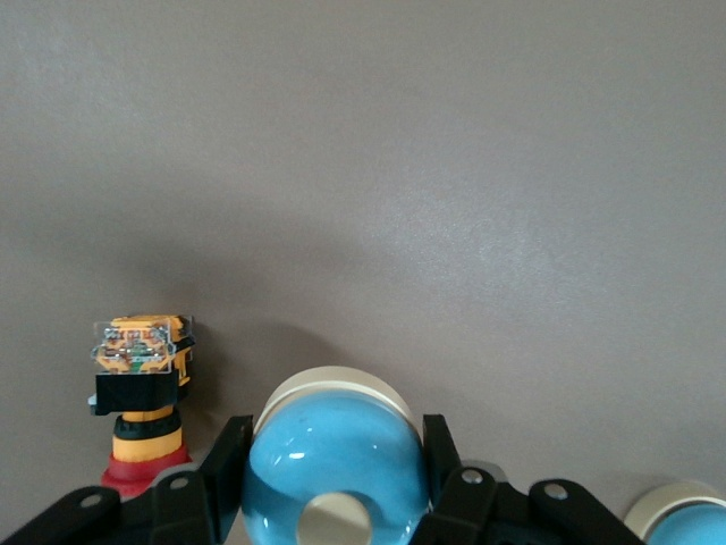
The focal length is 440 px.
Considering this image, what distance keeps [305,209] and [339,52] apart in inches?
3.04

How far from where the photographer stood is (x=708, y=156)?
0.724ft

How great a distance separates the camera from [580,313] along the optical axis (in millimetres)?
224

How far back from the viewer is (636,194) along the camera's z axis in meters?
0.221

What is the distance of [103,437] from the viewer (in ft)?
0.722

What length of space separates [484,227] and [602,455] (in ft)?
0.448

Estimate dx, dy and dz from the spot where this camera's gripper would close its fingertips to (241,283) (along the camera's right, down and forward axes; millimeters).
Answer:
(-51, -55, 53)

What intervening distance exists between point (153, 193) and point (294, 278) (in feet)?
0.262

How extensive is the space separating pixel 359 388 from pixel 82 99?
191 mm

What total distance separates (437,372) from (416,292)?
0.043 m

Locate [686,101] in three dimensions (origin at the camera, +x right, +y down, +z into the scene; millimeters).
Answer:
(162, -87, 219)

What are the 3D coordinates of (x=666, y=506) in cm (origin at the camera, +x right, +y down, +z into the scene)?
(15.4, 11.9, 22.2)

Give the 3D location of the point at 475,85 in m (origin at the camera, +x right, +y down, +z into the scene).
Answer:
(0.054, -0.093, 0.215)

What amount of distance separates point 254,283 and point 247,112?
8.3 centimetres

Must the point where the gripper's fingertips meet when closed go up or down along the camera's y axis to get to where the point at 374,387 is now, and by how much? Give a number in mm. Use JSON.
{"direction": "up", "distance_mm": 21}

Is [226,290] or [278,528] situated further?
[226,290]

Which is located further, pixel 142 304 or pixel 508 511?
pixel 142 304

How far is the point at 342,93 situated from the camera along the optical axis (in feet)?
0.698

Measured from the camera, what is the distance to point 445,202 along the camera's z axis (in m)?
0.218

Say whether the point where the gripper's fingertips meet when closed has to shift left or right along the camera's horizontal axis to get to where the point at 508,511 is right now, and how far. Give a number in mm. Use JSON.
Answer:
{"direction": "right", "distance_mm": 46}

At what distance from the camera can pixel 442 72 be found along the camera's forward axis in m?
0.214

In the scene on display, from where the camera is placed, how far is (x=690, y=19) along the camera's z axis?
0.708 feet

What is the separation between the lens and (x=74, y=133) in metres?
0.210

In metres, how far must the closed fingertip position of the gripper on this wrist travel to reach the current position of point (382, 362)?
0.064

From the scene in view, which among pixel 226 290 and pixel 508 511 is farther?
pixel 226 290
